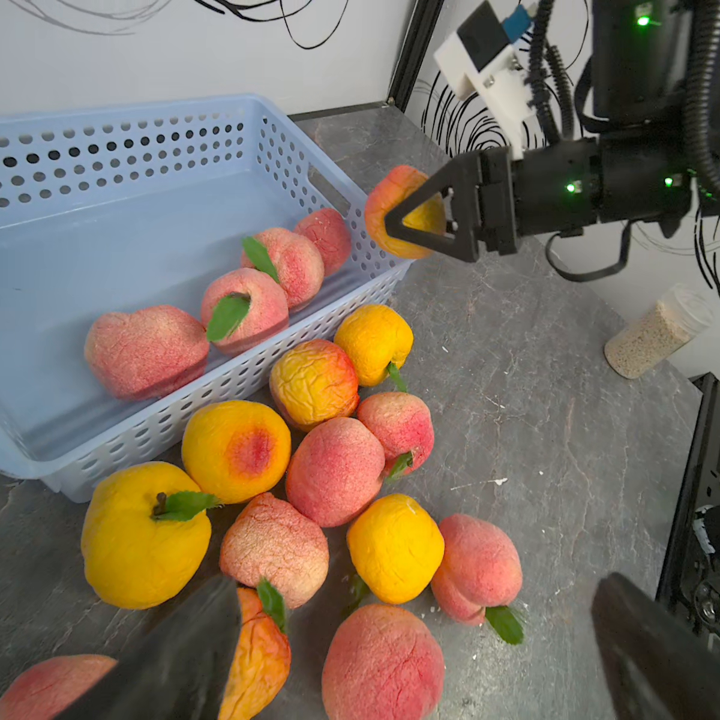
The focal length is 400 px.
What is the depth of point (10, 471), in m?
0.194
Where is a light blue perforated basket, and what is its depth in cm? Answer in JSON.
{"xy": [16, 226], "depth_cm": 34.0}
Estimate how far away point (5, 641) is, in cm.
22.2
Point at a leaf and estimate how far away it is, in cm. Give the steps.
Position in the image: (232, 308)
Edge pixels: (210, 341), (242, 293)
Apparent size = sqrt((242 - 210)**2 + (341 - 293)**2) = 58 px
Real size ~ 4.2 cm
Distance from the camera = focal length * real size / apparent size = 400 * 4.2 / 58 = 29.0 cm
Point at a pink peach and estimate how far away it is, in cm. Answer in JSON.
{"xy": [148, 348], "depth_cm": 27.2}
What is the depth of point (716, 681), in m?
0.062
